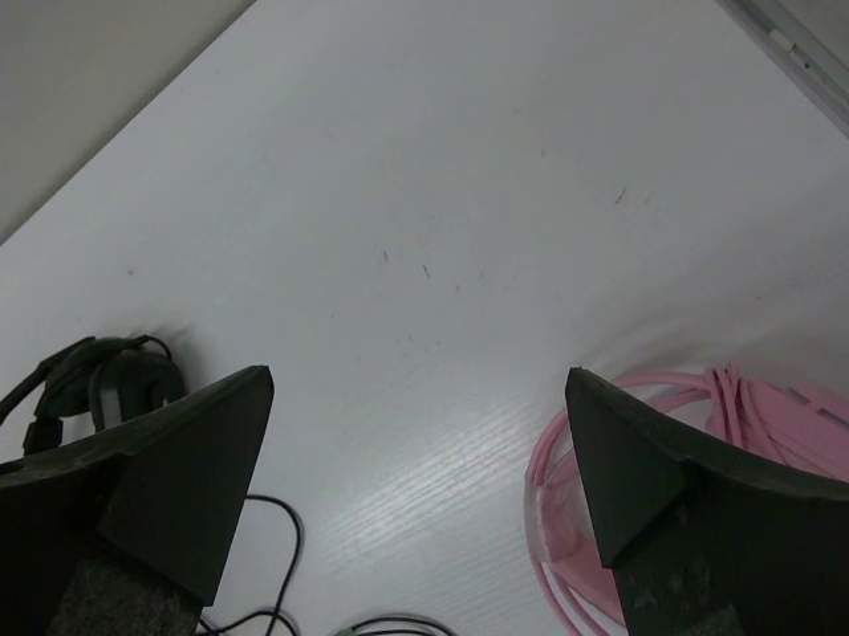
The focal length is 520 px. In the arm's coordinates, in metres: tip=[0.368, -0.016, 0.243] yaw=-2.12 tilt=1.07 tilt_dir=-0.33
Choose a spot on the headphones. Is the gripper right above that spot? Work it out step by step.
Headphones: pixel (110, 378)
Spot straight below the gripper: (555, 389)
Gap right in the picture ≈ -0.334 m
Gap up in the picture ≈ 0.009 m
Picture right, in the arm's axes = (cos(yaw), sin(yaw)) = (cos(-2.12), sin(-2.12)) = (-0.522, -0.853)
Picture up, in the arm's axes = (-sin(yaw), cos(yaw)) = (0.853, -0.522)
Move = gap right × picture right + gap up × picture up = -0.334 × (-0.522, -0.853) + 0.009 × (0.853, -0.522) = (0.182, 0.280) m
New position = tip + move = (0.368, -0.016) + (0.182, 0.280) = (0.550, 0.264) m
Length of the move = √(0.182² + 0.280²) = 0.334 m
Lined up (within 0.02 m)? 0.334 ≥ 0.02, so no
